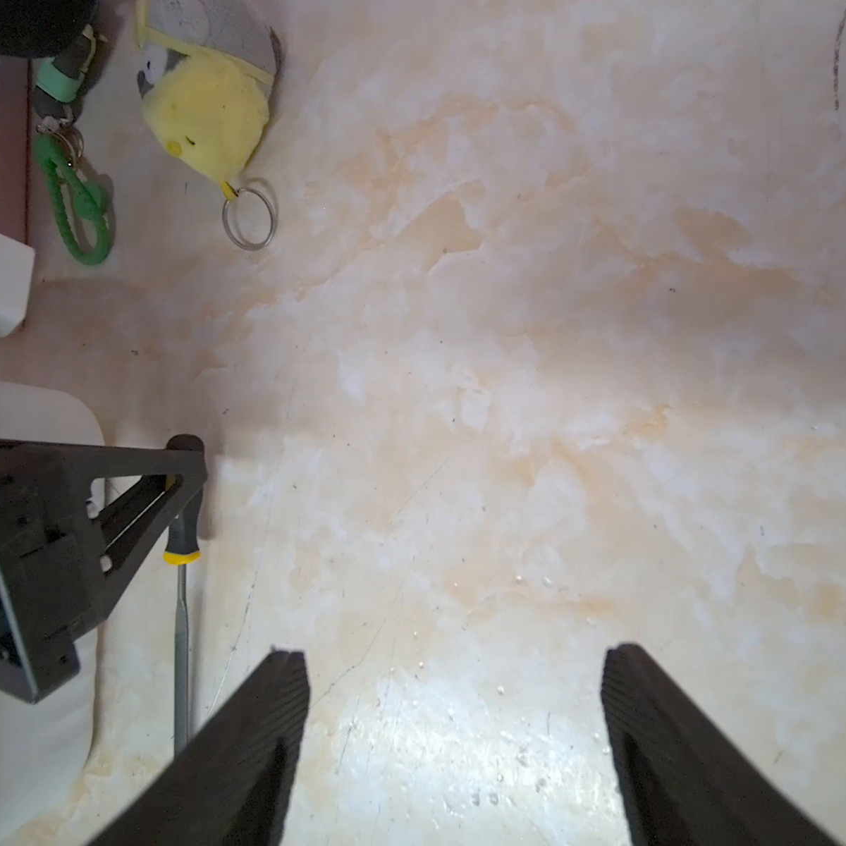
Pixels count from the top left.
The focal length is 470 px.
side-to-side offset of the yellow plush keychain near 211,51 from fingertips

109 millimetres to the left to line up with the yellow plush keychain near 211,51.

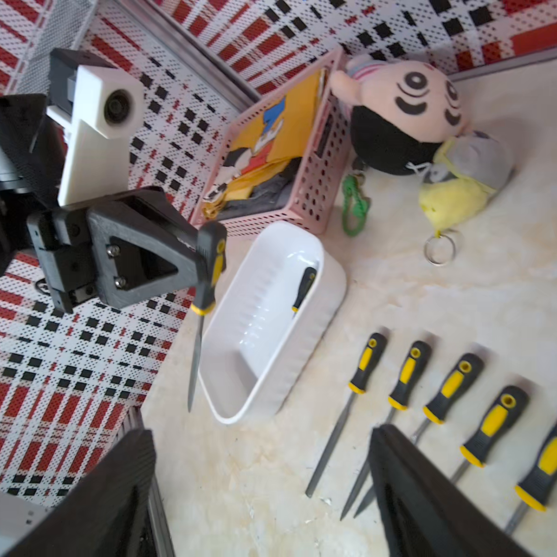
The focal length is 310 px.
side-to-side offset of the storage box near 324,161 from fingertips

93 millimetres to the right to line up with the storage box near 324,161.

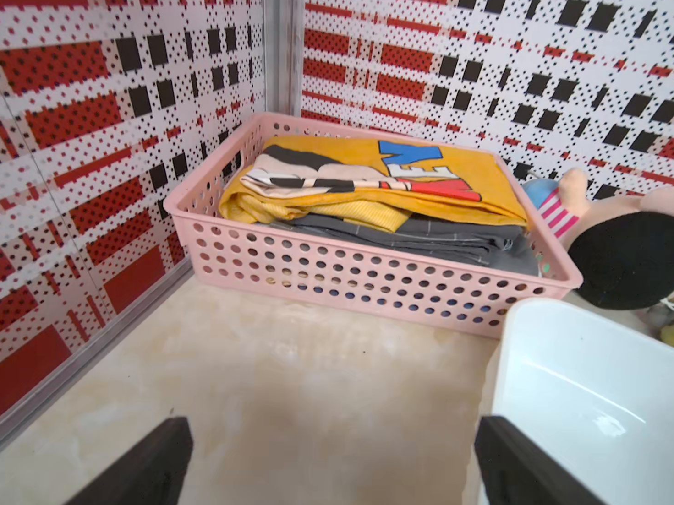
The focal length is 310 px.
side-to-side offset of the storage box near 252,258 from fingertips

69 millimetres to the left to line up with the storage box near 252,258.

